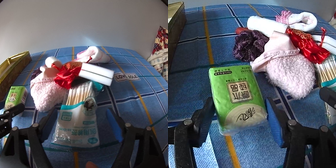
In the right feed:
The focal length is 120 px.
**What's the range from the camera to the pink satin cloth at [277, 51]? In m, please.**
About 0.140 meters.

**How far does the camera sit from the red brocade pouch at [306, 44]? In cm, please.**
About 15.6 centimeters.

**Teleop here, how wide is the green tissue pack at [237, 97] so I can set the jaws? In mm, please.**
About 45 millimeters.

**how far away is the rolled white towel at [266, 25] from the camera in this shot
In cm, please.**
About 18.0 centimeters.

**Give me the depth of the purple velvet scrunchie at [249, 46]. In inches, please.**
About 6.4 inches.

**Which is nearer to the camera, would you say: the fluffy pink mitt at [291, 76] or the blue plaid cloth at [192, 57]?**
The fluffy pink mitt.

